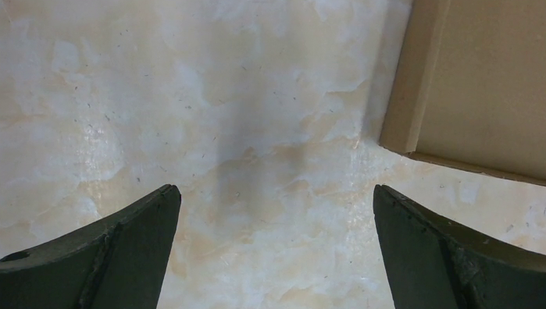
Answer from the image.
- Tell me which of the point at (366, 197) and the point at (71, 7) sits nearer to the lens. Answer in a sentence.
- That's the point at (71, 7).
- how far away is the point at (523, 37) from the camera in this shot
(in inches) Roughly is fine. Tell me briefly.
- 8 inches.
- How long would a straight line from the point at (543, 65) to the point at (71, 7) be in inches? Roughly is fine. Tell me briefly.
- Around 11 inches, point to point.
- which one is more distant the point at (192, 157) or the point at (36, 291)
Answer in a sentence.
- The point at (192, 157) is the farther one.
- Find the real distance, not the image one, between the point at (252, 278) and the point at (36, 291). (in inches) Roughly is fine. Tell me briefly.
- Estimated: 6 inches.
